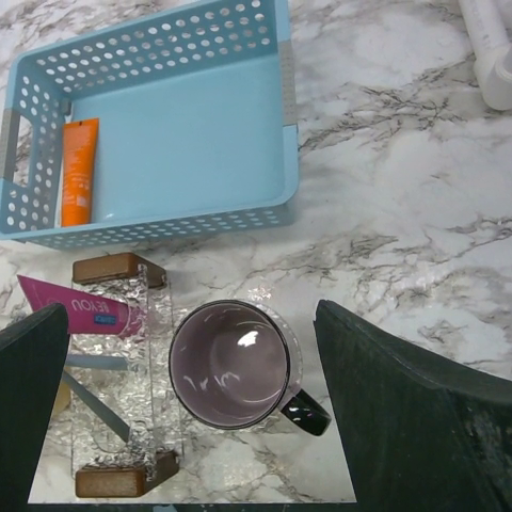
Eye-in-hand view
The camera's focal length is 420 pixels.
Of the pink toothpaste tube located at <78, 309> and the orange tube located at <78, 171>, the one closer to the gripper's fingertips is the pink toothpaste tube.
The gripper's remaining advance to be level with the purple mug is 9cm.
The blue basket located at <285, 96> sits 25cm from the gripper's fingertips.
